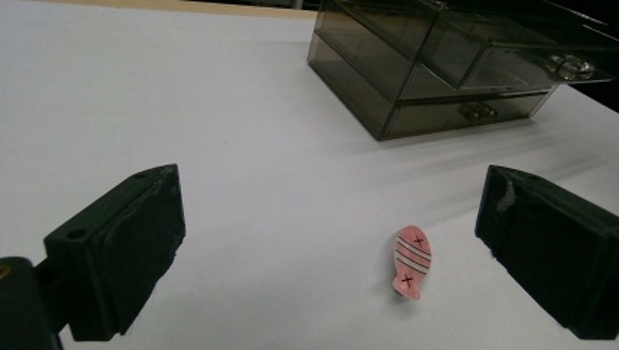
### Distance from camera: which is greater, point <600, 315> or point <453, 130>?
point <453, 130>

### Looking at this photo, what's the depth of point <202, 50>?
30.6 centimeters

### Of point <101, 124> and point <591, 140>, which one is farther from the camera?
point <591, 140>

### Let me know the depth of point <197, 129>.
22.3 centimeters

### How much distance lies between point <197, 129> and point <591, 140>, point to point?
43.4 centimeters

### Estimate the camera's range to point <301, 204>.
19.5 centimeters

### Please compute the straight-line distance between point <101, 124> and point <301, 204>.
14.0 centimeters

